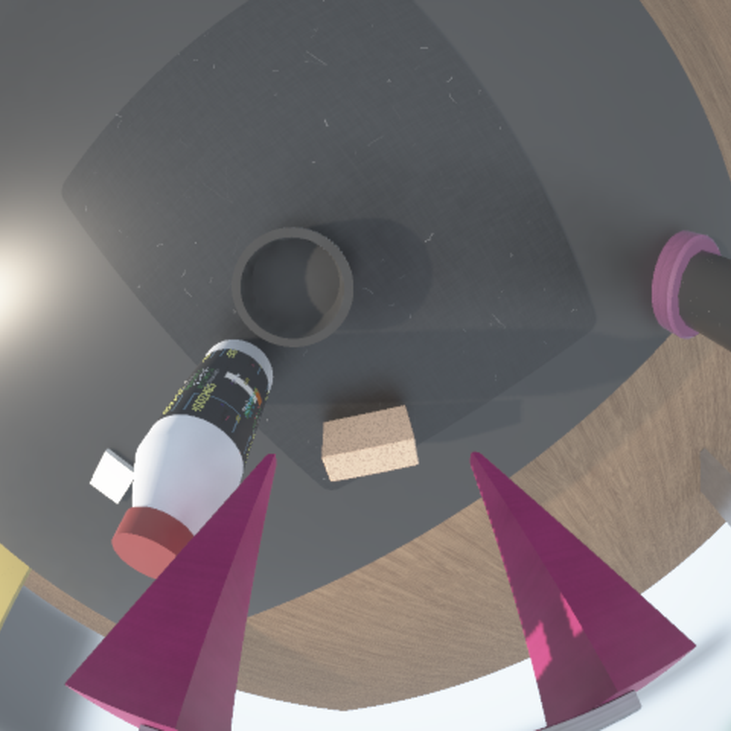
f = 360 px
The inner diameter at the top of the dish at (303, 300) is 5.6 cm.
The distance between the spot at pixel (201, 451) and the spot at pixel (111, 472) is 22.1 cm.
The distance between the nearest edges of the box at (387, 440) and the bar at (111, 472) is 18.0 cm.
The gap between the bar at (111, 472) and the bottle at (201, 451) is 12.7 cm.
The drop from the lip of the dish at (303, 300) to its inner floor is 1.6 cm.
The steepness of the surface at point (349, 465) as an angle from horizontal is 0 deg.
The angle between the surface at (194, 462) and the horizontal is 69 deg.
